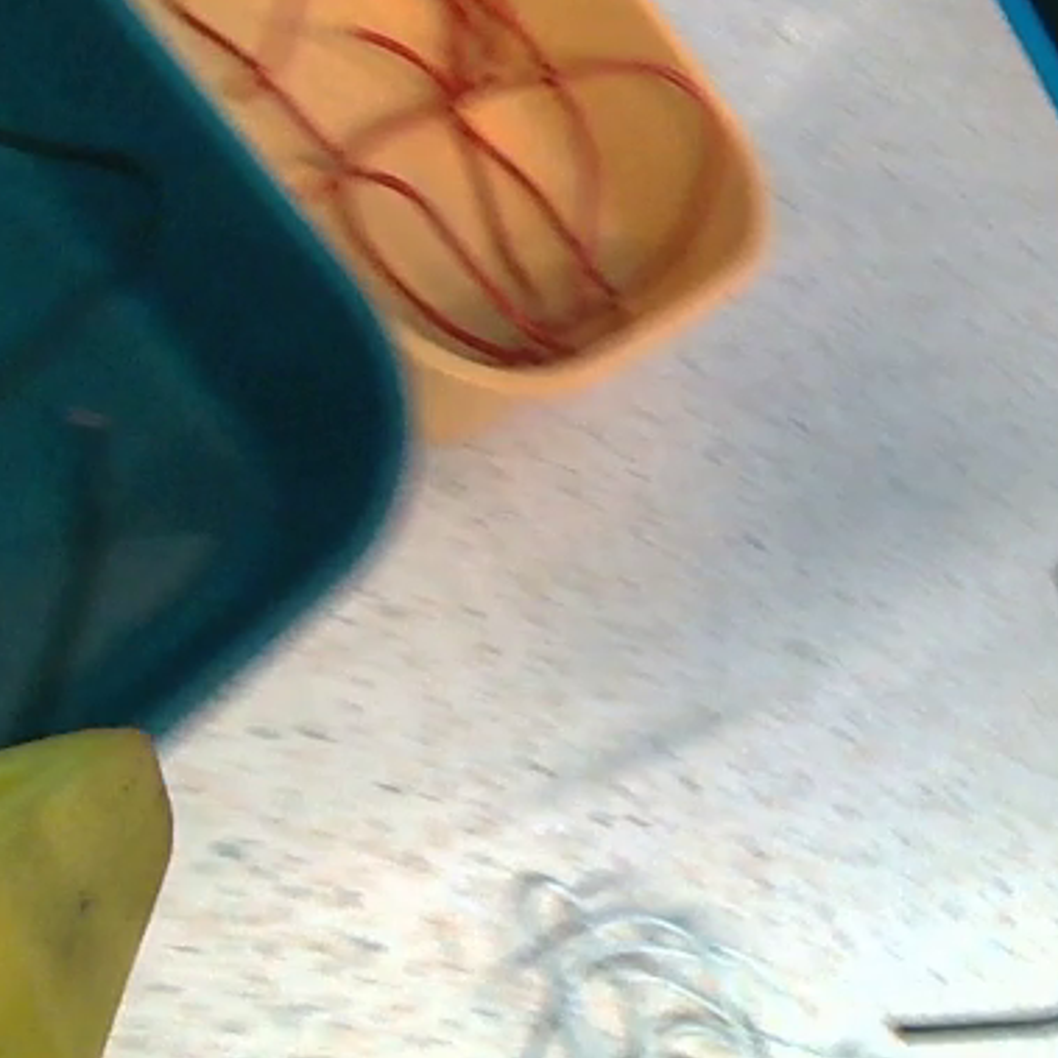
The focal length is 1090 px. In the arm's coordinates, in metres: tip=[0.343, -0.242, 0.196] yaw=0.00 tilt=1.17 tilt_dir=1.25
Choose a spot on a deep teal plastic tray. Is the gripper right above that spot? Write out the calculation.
Deep teal plastic tray: at (140, 453)
Going straight down, the gripper lands at: (136, 969)
Gap right in the picture: about -0.028 m
Gap up in the picture: about 0.107 m
Picture right, in the arm's axes = (cos(yaw), sin(yaw)) = (cos(0.00), sin(0.00)) = (1.000, 0.000)
Picture up, in the arm's axes = (-sin(yaw), cos(yaw)) = (0.000, 1.000)
Move = gap right * picture right + gap up * picture up = -0.028 * (1.000, 0.000) + 0.107 * (0.000, 1.000) = (-0.028, 0.107) m
Target = tip + move = (0.343, -0.242) + (-0.028, 0.107) = (0.315, -0.135) m
Length of the move = sqrt((-0.028)^2 + 0.107^2) = 0.111 m
Lined up (within 0.02 m)? 0.111 >= 0.02, so no
